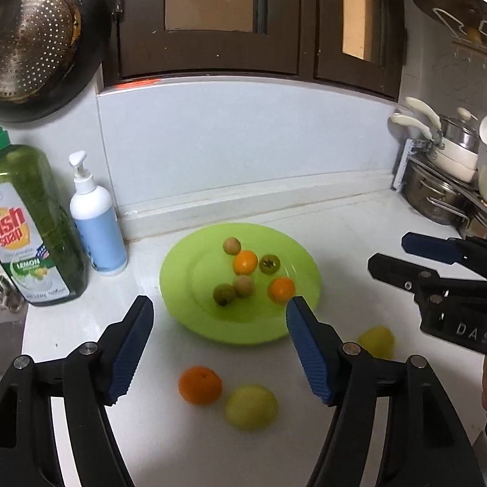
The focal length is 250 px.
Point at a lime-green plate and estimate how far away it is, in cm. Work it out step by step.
Pixel: (182, 269)
Edge pixels: (158, 284), (322, 284)
Apparent size = 322 − 158 = 164 px
Physical size ≈ 22.0 cm
Distance = focal length × physical size ÷ apparent size = 250 × 22.0 ÷ 164 = 33.5 cm
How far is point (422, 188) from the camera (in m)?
0.47
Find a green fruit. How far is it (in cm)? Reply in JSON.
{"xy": [270, 264], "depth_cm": 33.4}
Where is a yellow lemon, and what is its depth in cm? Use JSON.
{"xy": [252, 407], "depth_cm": 17.6}
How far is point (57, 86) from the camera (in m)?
0.21
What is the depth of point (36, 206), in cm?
21.8
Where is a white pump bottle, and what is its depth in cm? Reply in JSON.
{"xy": [97, 225], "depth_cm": 28.7}
